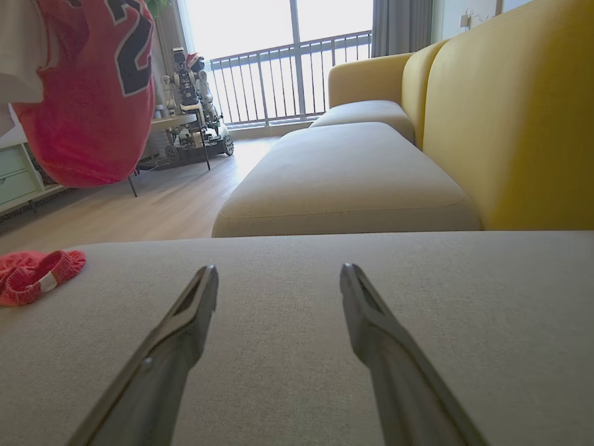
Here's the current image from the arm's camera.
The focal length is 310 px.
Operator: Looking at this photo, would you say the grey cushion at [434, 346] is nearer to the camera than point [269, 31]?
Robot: Yes.
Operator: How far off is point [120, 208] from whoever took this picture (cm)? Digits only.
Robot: 191.9
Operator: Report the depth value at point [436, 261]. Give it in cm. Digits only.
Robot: 33.7
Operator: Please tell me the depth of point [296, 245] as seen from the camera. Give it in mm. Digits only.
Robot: 408
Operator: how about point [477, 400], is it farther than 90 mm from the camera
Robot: Yes.
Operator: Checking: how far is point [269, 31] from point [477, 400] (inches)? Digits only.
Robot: 148.9
